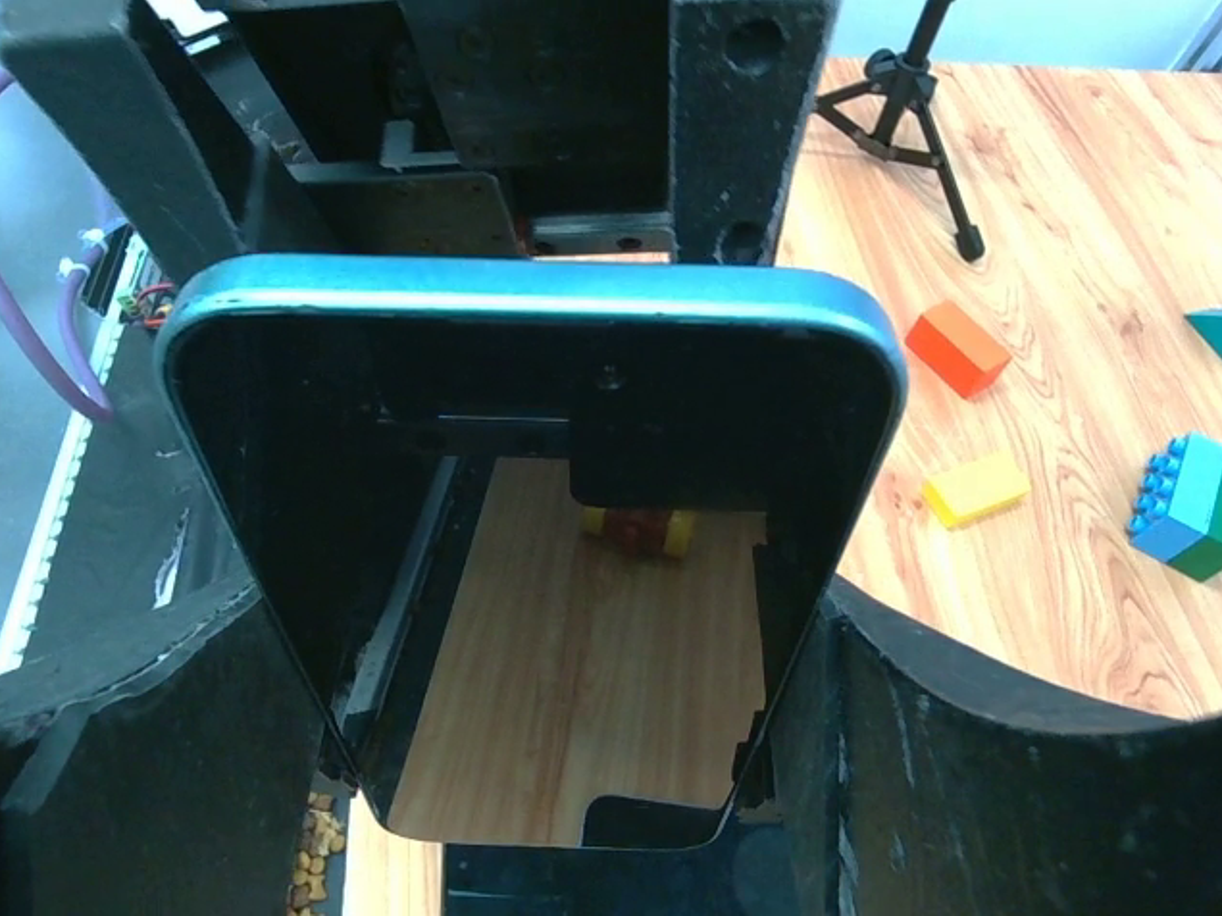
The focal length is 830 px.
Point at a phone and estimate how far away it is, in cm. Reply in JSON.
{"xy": [366, 372], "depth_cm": 7.8}
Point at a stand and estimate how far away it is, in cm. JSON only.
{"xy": [899, 77], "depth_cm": 52.8}
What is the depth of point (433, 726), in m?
0.132
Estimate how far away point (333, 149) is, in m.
0.159
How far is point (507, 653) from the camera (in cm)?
12.0
